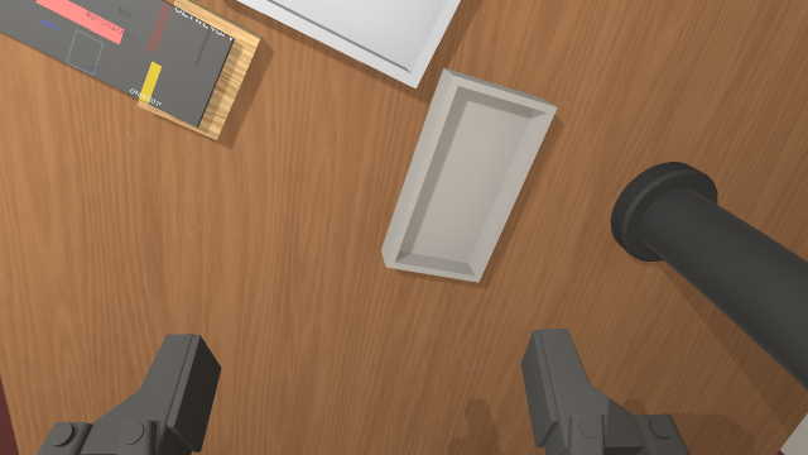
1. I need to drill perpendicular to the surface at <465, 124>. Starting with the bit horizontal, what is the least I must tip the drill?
90°
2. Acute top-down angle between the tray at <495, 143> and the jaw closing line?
71°
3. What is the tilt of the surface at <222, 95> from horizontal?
0°
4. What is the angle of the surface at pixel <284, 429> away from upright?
90°
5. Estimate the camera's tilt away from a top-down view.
31°
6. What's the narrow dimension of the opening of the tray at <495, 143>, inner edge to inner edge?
71 mm
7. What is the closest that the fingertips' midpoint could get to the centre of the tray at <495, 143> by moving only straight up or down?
122 mm
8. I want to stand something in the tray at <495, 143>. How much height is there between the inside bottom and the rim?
20 mm
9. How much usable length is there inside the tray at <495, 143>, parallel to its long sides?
140 mm
